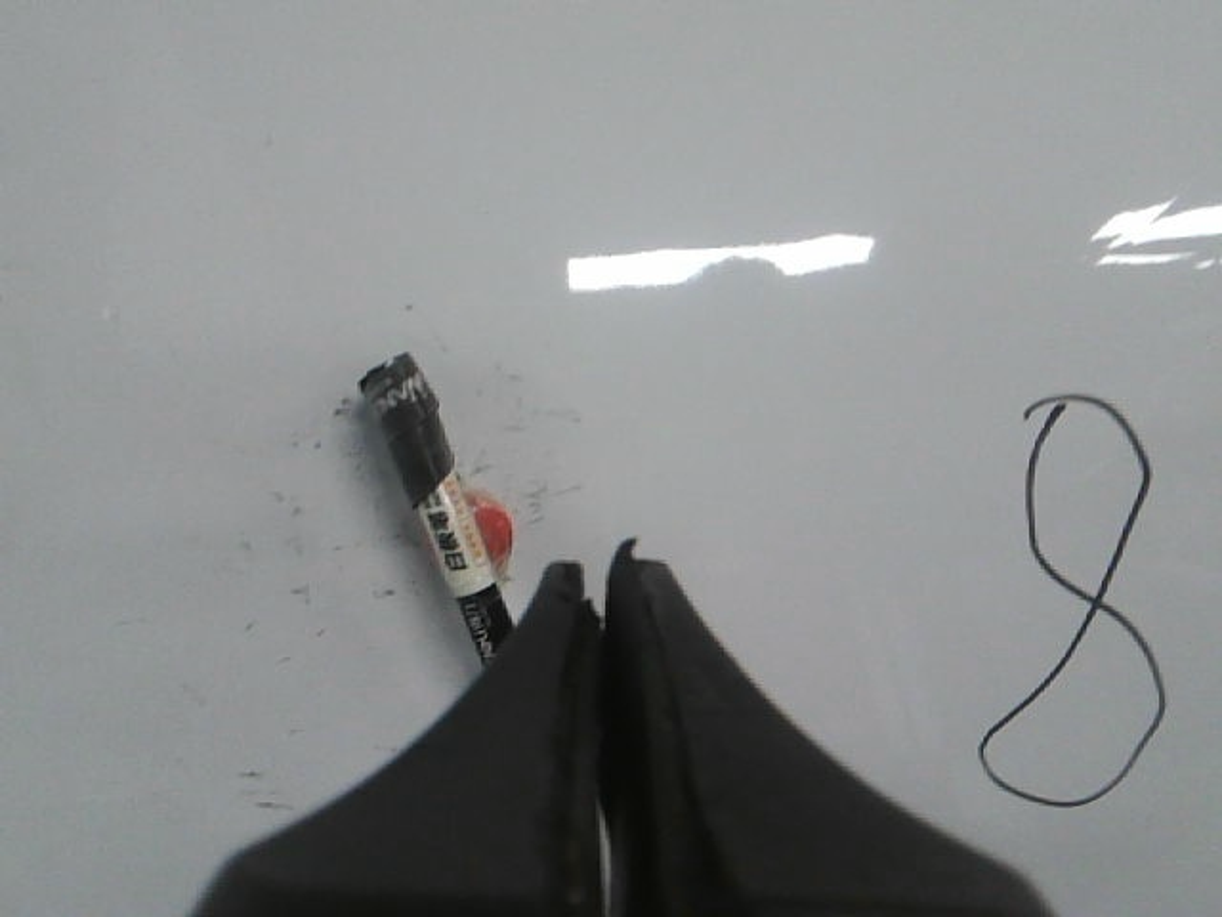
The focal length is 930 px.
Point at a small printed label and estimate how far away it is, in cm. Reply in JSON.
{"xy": [447, 516], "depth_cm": 30.4}
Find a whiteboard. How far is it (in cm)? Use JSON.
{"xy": [919, 220], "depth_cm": 33.5}
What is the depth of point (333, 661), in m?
0.332
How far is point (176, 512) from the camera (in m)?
0.320
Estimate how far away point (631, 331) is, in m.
0.329
